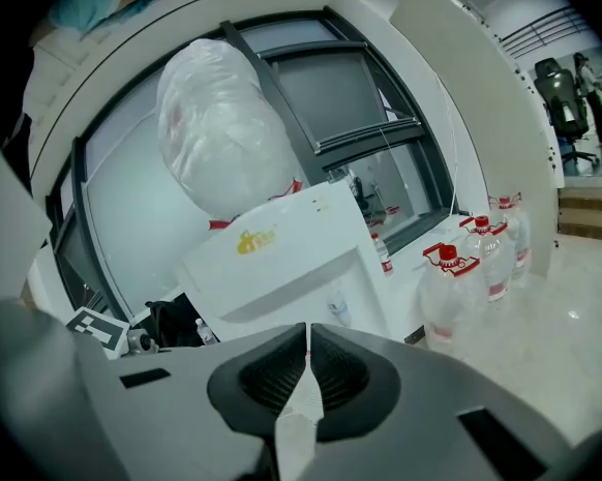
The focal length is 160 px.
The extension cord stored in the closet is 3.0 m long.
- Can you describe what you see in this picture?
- Your gripper points toward a white box with a yellow logo near a dark-framed window, with a large stuffed plastic bag above it and big clear bottles with red caps to the right.
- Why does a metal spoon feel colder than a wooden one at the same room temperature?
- Metal conducts heat away from your skin faster than wood does.
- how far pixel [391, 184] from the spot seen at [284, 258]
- 149.1 cm
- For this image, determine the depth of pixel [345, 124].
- 86.7 cm
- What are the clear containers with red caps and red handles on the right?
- Large plastic bottles
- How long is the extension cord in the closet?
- The extension cord is 3.0 m long.
